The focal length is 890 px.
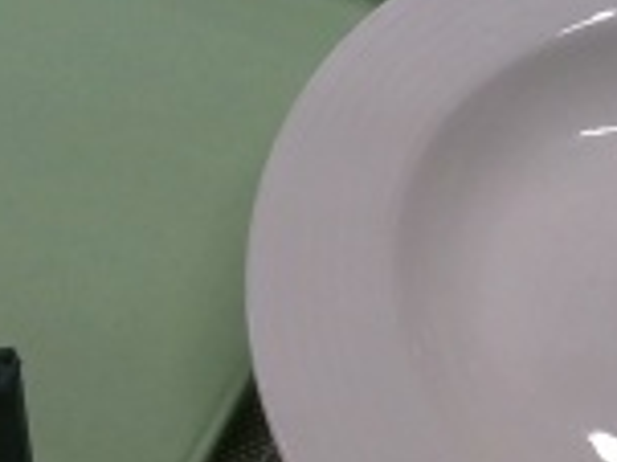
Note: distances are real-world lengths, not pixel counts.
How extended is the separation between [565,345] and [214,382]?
8.1 cm

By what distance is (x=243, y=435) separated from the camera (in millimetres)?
198

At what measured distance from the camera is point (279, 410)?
0.166 metres

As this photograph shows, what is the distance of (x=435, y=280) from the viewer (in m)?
0.198

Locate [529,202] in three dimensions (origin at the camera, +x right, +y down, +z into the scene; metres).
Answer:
(0.054, -0.007, 0.216)

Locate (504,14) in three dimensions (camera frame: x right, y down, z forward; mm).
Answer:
(49, -53, 224)

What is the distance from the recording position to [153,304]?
0.220 m

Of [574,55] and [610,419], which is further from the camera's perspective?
[574,55]

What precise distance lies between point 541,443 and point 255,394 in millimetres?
65

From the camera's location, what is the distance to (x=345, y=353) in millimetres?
176

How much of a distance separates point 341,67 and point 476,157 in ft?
0.125

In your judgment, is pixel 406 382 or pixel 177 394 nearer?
pixel 406 382

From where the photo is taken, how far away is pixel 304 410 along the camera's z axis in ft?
0.549

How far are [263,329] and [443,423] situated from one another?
40 millimetres

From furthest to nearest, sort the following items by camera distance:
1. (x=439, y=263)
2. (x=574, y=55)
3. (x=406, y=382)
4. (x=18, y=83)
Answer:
(x=18, y=83) > (x=574, y=55) > (x=439, y=263) > (x=406, y=382)

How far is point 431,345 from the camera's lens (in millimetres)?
189

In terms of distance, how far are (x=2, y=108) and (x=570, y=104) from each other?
15.5 centimetres

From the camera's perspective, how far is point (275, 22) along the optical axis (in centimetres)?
26.9

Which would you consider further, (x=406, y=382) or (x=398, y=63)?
(x=398, y=63)

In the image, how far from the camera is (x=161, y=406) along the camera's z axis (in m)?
0.204

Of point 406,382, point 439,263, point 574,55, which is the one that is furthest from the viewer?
point 574,55

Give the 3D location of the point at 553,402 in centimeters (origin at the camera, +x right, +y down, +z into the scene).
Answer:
(5.4, 3.8, 18.8)

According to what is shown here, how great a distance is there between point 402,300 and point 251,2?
125 mm
